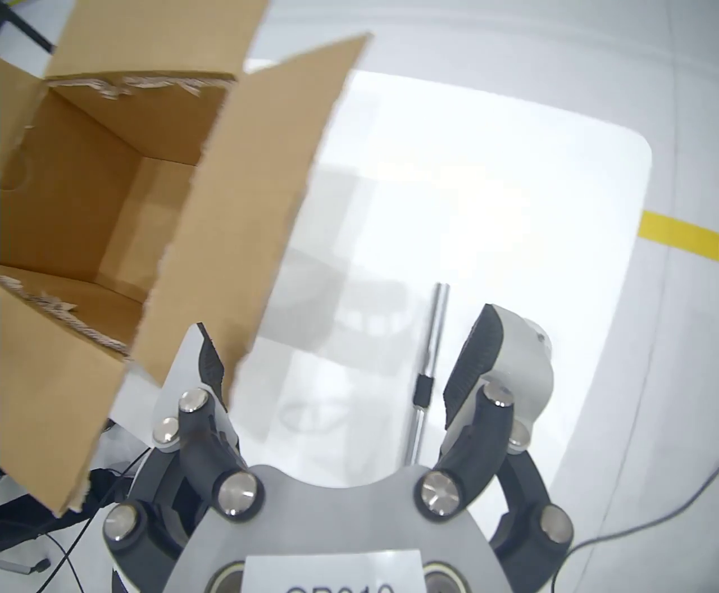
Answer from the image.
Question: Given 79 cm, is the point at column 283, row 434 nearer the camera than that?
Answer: Yep

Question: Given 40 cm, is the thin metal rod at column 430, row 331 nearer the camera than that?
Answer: Yep

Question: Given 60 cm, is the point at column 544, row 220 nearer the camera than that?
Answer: Yep

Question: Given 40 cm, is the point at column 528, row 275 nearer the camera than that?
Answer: Yep

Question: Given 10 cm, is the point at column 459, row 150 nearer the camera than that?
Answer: Nope

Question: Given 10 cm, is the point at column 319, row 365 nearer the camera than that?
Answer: Nope

